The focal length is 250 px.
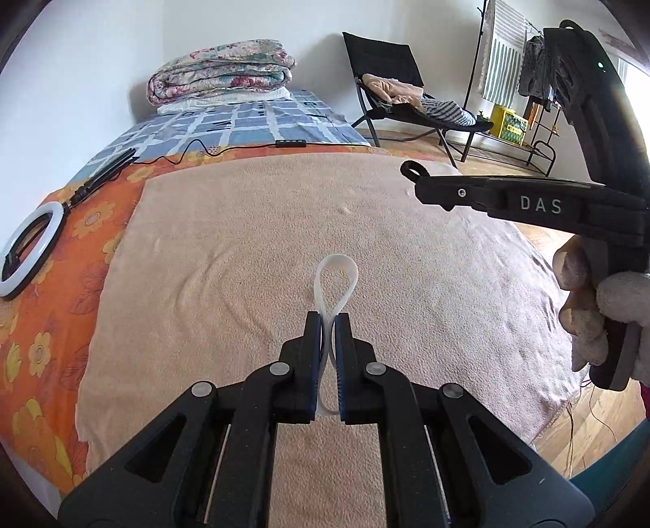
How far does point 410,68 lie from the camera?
4.068 feet

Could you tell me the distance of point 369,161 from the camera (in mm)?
443

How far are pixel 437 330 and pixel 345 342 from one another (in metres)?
0.162

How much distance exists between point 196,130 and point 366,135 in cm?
120.9

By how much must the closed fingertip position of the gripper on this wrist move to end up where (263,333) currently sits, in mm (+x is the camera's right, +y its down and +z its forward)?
(-51, 28, 64)

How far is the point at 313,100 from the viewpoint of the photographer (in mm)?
1054

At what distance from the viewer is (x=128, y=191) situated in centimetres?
34.3

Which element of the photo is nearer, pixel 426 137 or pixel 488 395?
pixel 488 395

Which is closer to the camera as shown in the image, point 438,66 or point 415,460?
point 415,460

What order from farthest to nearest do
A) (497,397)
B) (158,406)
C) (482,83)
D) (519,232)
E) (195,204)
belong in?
(482,83) > (519,232) > (195,204) > (497,397) > (158,406)

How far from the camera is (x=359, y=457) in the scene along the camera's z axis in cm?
13.2

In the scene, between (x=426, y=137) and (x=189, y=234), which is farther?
(x=426, y=137)

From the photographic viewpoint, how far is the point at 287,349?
9.0cm

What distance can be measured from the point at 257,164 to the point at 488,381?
434 millimetres

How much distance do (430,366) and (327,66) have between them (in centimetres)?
176.1

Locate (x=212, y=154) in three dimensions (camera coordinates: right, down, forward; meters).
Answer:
(-0.232, -0.207, 0.444)

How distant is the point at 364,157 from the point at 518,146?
79.86 inches

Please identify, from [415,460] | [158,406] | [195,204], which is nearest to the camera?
[415,460]

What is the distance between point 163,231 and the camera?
0.870 ft

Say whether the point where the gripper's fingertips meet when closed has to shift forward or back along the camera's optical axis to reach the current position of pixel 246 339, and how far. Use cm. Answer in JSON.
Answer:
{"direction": "forward", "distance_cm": 5.7}

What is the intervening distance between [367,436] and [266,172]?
375 mm

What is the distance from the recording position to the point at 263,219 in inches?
11.71

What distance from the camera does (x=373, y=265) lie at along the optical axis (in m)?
0.262

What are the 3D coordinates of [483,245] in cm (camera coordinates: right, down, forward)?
(23.3, -1.7, 32.0)

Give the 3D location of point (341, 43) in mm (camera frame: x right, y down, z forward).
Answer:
(104, -1407, 1203)

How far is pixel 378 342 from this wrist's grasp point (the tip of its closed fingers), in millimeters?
90

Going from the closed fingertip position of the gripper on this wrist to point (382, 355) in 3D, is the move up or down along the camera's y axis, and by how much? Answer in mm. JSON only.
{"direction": "down", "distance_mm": 46}
